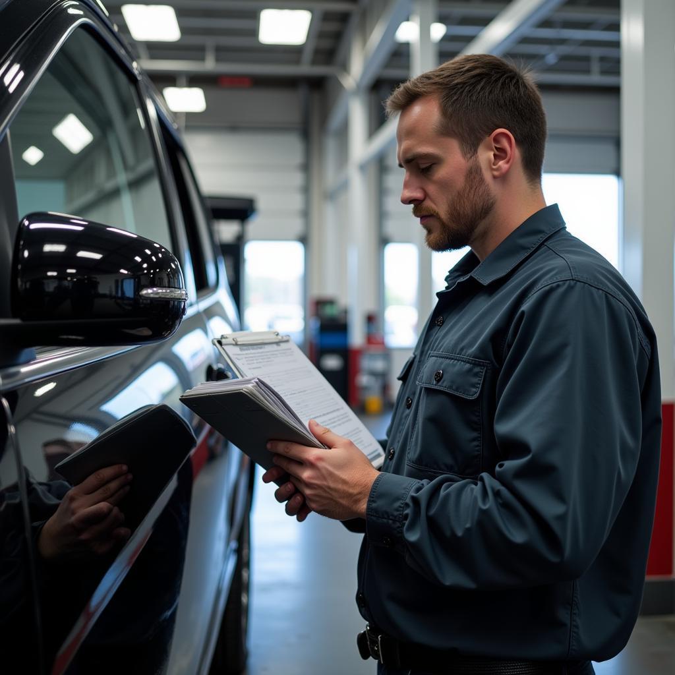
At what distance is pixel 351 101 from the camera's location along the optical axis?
33.4 ft

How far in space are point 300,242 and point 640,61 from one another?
11.0 m

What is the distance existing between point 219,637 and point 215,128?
12196mm

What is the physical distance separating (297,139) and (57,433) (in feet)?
44.8

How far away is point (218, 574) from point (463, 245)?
919 millimetres

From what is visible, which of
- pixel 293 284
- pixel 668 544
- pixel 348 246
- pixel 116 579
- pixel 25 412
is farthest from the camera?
pixel 293 284

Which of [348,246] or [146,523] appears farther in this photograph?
[348,246]

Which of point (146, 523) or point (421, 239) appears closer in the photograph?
point (146, 523)

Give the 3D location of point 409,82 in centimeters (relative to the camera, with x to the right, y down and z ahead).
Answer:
(12, -43, 130)

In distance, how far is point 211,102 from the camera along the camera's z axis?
13492mm

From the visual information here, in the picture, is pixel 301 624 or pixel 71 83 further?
pixel 301 624

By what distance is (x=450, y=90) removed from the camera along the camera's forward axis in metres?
1.22

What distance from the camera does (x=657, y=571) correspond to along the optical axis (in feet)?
11.1

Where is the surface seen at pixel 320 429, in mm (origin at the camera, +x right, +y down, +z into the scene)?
(-26, 139, 1160)

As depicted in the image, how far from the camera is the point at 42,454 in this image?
750 millimetres

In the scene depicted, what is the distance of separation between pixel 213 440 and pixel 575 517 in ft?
2.94

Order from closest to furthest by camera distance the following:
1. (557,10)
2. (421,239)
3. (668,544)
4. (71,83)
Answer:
(71,83) → (668,544) → (421,239) → (557,10)

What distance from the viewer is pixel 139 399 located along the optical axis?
3.47 feet

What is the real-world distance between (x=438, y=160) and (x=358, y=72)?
917cm

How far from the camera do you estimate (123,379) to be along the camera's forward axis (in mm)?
1041

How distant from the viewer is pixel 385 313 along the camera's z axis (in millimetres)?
13352

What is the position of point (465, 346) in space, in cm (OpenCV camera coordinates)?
(19, 1, 113)

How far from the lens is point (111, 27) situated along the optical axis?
143 centimetres
